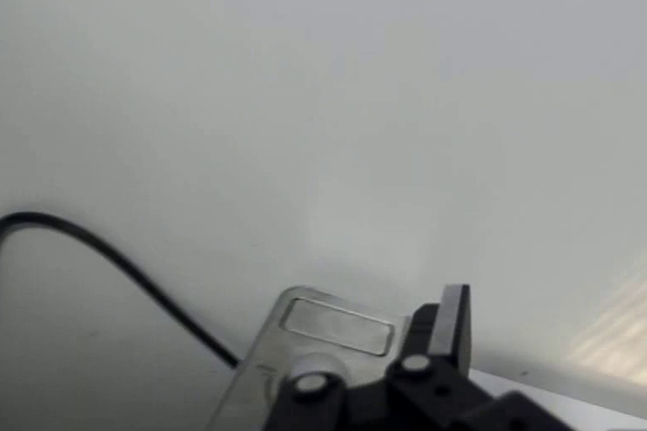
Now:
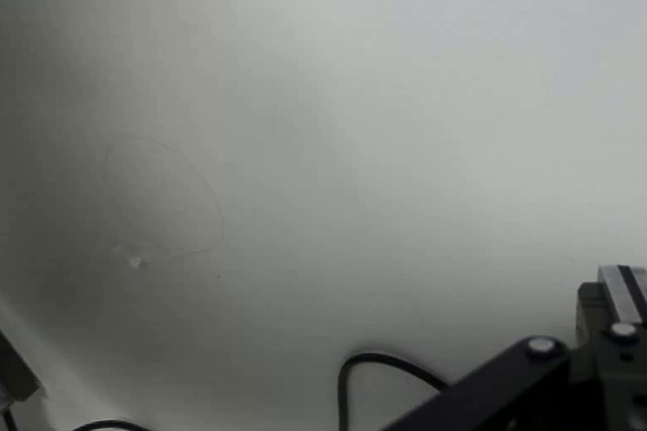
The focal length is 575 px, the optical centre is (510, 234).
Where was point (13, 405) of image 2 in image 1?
out of view
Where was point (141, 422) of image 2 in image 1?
out of view
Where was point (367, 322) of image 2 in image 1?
[37, 168]
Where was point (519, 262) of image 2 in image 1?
[246, 111]
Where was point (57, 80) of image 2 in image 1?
out of view
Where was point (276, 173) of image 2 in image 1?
out of view
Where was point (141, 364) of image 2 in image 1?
out of view
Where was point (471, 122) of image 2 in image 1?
out of view
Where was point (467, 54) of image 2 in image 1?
out of view
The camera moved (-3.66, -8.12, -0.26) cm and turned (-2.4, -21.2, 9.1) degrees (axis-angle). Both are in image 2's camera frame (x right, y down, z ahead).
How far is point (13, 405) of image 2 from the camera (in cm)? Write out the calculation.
Same point in image 1: out of view, so can't triangulate
Depth by eye ≈ 57.4 cm
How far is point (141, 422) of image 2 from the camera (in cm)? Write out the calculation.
Same point in image 1: out of view, so can't triangulate
Depth by eye ≈ 56.8 cm
